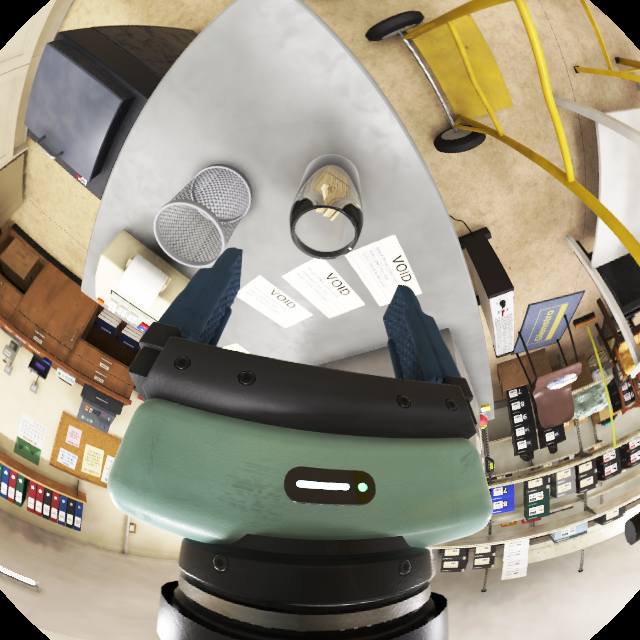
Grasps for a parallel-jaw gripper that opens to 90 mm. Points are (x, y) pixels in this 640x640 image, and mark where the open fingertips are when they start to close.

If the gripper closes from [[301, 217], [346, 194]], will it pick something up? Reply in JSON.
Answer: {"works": false, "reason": "too_narrow"}

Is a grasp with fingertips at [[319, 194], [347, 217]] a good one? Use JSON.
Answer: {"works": false, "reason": "too_narrow"}

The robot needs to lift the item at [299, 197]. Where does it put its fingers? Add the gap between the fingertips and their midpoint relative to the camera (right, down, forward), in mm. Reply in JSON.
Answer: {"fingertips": [[280, 209], [374, 220]], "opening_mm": 80, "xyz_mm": [6, -88, 196]}

